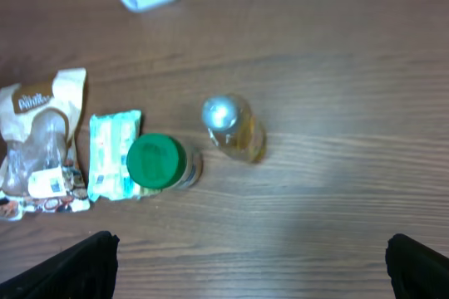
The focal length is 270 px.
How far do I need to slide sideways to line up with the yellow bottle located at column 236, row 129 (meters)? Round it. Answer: I'd say 0.02 m to the left.
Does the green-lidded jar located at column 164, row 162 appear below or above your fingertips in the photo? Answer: In the photo, the green-lidded jar located at column 164, row 162 is above the fingertips.
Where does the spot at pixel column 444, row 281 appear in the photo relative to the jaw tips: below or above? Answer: In the photo, the spot at pixel column 444, row 281 is below the jaw tips.
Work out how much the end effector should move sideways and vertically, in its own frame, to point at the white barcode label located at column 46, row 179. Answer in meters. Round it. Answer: Go 0.30 m to the left and 0.13 m down.
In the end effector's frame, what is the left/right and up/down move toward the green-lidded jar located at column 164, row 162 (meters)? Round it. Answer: The in-plane displacement from the gripper axis to the green-lidded jar located at column 164, row 162 amounts to 0.11 m to the left and 0.07 m down.
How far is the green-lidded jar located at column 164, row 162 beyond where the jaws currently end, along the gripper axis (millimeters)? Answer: About 202 mm, forward only.
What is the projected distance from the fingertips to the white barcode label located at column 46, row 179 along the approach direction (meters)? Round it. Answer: 0.25 m.
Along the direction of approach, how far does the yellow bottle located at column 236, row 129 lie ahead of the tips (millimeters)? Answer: Close to 156 mm.
